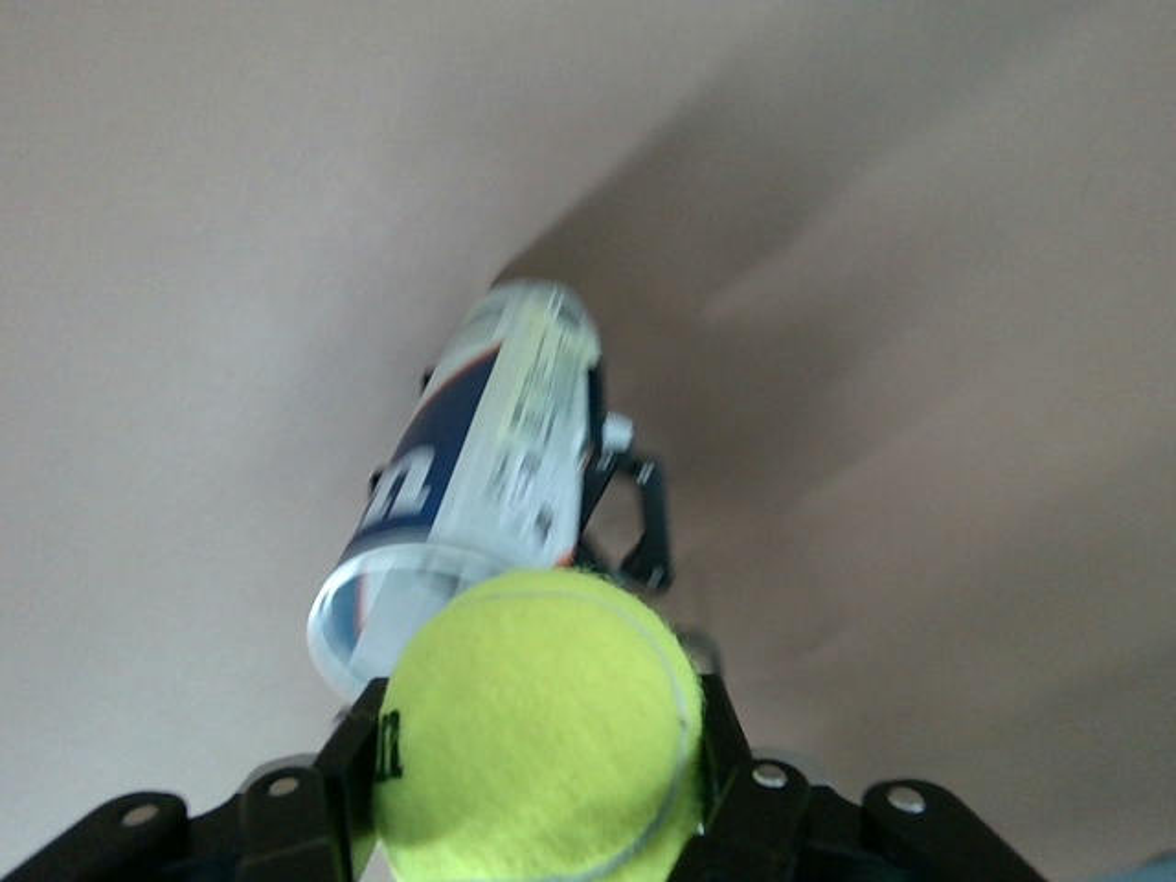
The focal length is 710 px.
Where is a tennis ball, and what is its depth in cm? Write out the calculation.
Location: (541, 715)
Edges: (379, 725), (701, 725)
Span in the image = 701 - 379 = 322 px
Physical span ≈ 5.9 cm
Distance = focal length * physical span / span in the image = 710 * 5.9 / 322 = 13.0 cm
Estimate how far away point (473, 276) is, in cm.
36.5
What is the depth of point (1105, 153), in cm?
31.2
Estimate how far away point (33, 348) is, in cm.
40.6
